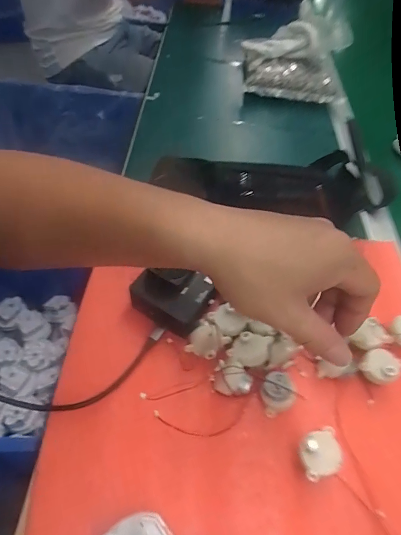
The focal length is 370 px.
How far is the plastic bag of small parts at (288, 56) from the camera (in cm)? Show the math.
Edge pixels: (242, 72), (331, 72)
Physical size ≈ 16.5 cm
Apparent size = 331 - 242 = 89 px
Distance = focal length · physical size / apparent size = 370 · 16.5 / 89 = 68.6 cm
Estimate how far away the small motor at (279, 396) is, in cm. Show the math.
Edge pixels: (269, 372), (284, 411)
Physical size ≈ 3.7 cm
Apparent size = √((284 - 269)² + (411 - 372)²) = 42 px
Distance = focal length · physical size / apparent size = 370 · 3.7 / 42 = 32.6 cm
